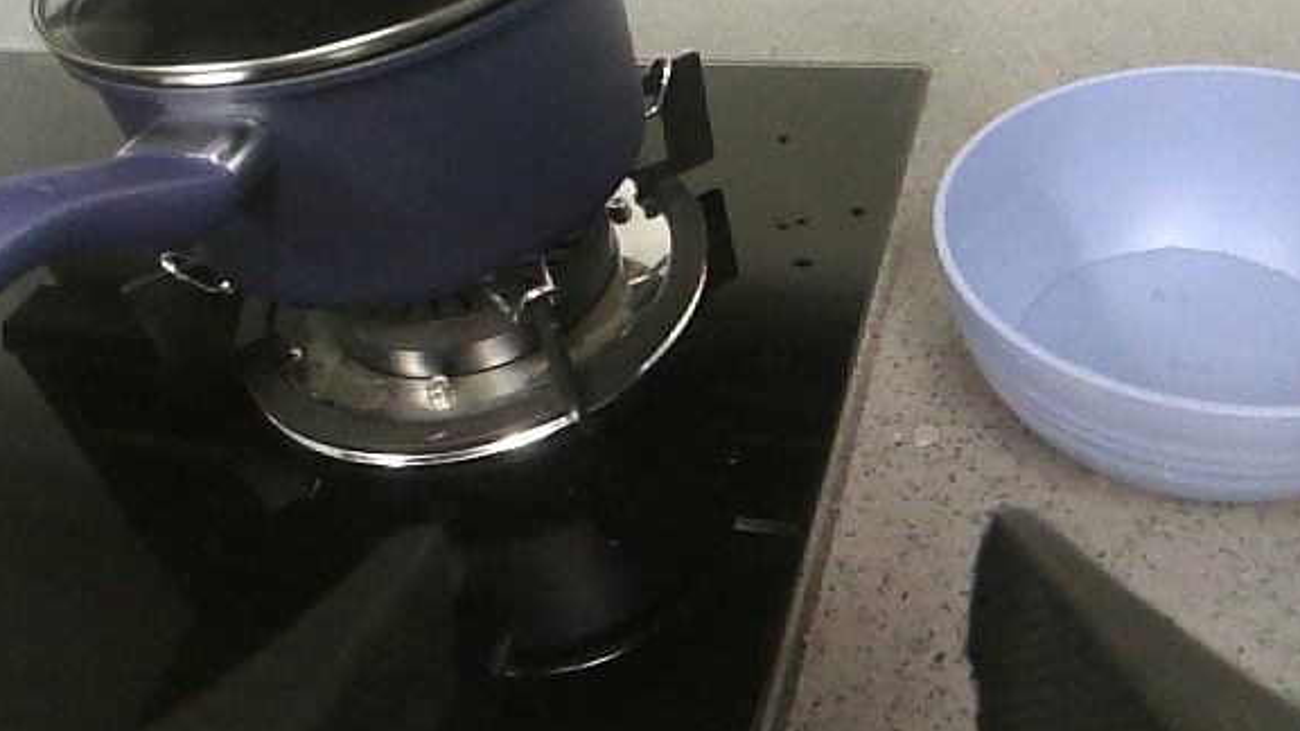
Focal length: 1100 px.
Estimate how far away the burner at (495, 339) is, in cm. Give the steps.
Physical span: about 16.2 cm
Edges: (264, 414), (704, 272)
Apparent span = sqrt((704 - 264)^2 + (414 - 272)^2) = 462 px
Distance from the camera = focal length * physical span / apparent span = 1100 * 16.2 / 462 = 38.6 cm
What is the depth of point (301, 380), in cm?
39.5
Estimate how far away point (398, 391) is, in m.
0.381
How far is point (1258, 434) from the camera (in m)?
0.252
